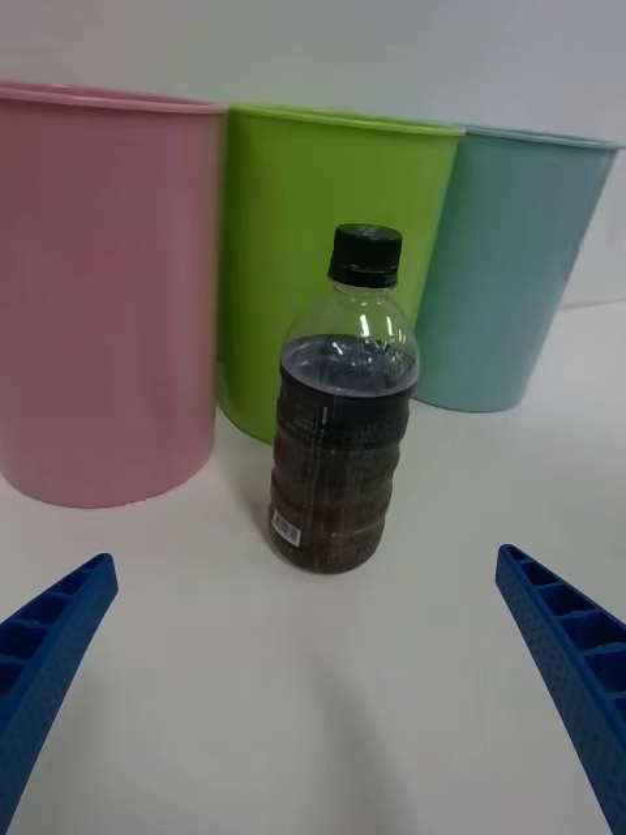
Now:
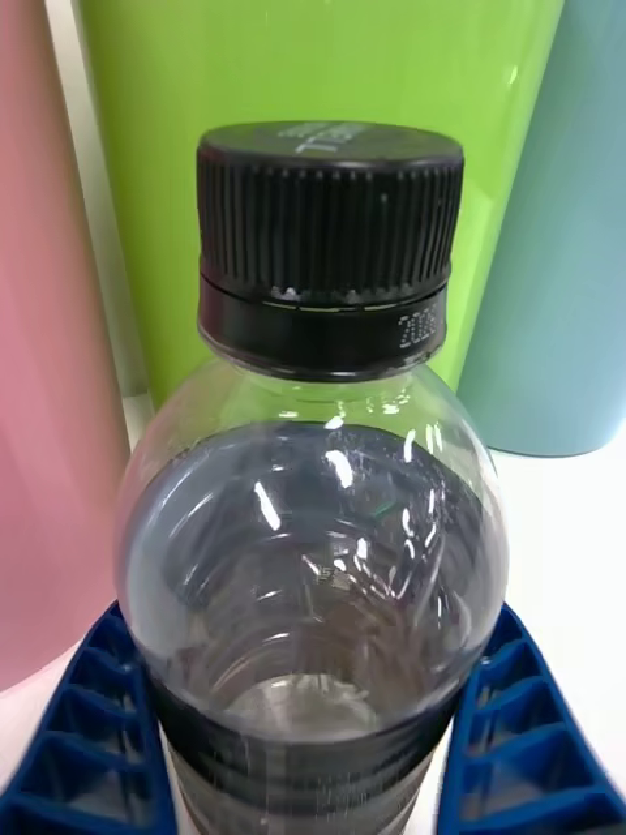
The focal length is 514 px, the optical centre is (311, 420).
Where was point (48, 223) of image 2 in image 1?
[215, 245]
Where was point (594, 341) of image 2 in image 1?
[493, 332]
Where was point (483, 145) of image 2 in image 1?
[415, 220]
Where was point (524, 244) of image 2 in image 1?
[450, 272]
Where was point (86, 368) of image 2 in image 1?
[214, 319]
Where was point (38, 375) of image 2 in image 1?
[202, 315]
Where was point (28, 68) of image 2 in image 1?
[219, 180]
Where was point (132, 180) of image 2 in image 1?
[247, 227]
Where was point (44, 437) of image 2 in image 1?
[198, 348]
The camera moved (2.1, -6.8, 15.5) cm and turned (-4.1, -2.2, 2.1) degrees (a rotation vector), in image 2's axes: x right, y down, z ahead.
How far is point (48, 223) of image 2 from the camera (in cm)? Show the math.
Match in image 1: (215, 245)
Lens distortion: small
Without the rotation = (215, 245) rotated by (4.1, 2.2, -2.1) degrees = (226, 208)
Parallax in x = 226 − 48 = 178 px
Pixels from centre = 226 − 311 = -85 px
Depth = (focal length × move right − pixels from centre × move ahead) / parallax = (514 × 2.1 − (-85) × 15.5) / 178 = (1079.4 − (-1317.5)) / 178 = 2396.9 / 178 = 13.5 cm
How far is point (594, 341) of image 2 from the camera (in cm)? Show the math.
Match in image 1: (493, 332)
Lens distortion: small
Without the rotation = (493, 332) rotated by (4.1, 2.2, -2.1) degrees = (514, 285)
Parallax in x = 514 − 594 = -80 px
Pixels from centre = 514 − 311 = 203 px
Depth = (focal length × move right − pixels from centre × move ahead) / parallax = (514 × 2.1 − 203 × 15.5) / (-80) = (1079.4 − 3146.5) / (-80) = -2067.1 / (-80) = 25.8 cm
